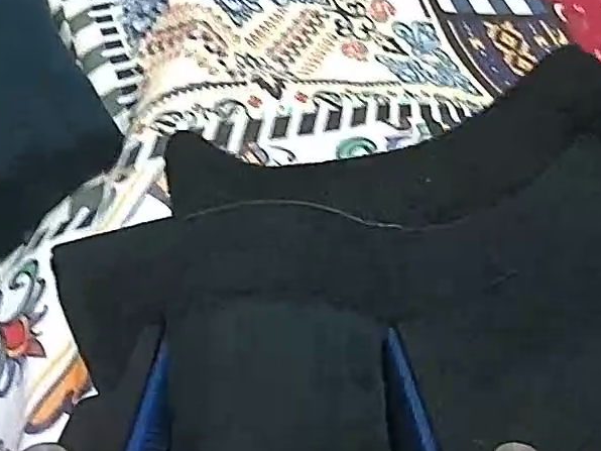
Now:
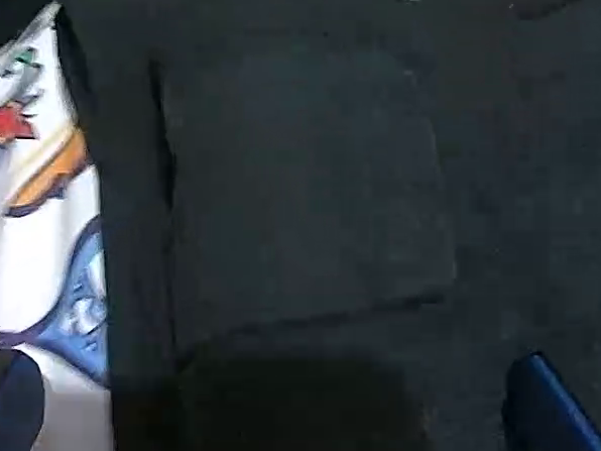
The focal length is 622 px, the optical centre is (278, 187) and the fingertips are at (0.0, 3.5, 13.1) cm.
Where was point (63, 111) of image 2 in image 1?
[66, 333]
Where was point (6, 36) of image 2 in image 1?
[14, 242]
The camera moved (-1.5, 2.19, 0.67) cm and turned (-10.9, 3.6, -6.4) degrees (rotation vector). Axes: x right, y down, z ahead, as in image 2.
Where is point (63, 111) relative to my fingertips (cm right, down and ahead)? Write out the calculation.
Same point in image 1: (66, 333)
Lens distortion: too large to triangulate
Depth by eye ≈ 15.8 cm
Right of the camera ≈ -5.8 cm
Down from the camera ≈ -2.0 cm
Offset = (right, down, depth) − fingertips = (-5.8, -2.0, 15.8) − (0.0, 3.5, 13.1) = (-5.8, -5.5, 2.7) cm
Would the fingertips close on that exact spot? no
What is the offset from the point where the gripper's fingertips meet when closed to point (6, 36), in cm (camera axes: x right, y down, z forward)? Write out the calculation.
Same point in image 1: (14, 242)
Lens distortion: too large to triangulate
Depth by eye ≈ 19.6 cm
Right of the camera ≈ -9.4 cm
Down from the camera ≈ -5.2 cm
Offset = (right, down, depth) − fingertips = (-9.4, -5.2, 19.6) − (0.0, 3.5, 13.1) = (-9.4, -8.7, 6.5) cm
Would the fingertips close on that exact spot? no
